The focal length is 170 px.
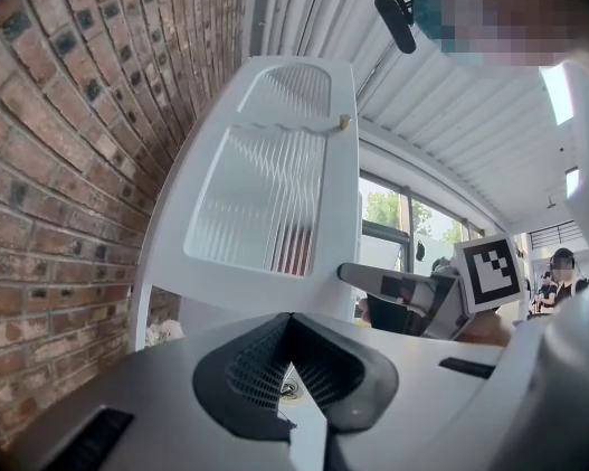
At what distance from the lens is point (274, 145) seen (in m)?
0.25

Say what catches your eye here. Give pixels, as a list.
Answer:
- brick wall (51, 166)

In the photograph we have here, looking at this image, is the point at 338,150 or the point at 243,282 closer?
the point at 243,282

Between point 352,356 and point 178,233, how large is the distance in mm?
246

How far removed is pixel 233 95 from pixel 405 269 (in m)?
2.17

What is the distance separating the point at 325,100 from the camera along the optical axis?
0.916 feet

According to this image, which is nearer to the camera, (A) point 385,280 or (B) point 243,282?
(A) point 385,280

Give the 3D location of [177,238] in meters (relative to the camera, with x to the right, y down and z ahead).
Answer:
(-0.163, 0.006, 0.209)

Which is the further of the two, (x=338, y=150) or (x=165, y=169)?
(x=165, y=169)

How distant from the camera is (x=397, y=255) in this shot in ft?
6.07

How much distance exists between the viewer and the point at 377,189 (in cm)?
193.9

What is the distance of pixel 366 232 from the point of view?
5.637ft

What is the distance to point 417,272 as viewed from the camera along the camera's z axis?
1.82 meters

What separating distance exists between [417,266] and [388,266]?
1.472 feet

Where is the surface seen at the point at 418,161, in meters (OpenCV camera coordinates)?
(1.459, -0.856, 1.616)

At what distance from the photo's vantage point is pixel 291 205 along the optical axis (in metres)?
0.24

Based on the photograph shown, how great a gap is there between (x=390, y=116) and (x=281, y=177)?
1900 mm

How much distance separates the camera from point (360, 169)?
73.22 inches
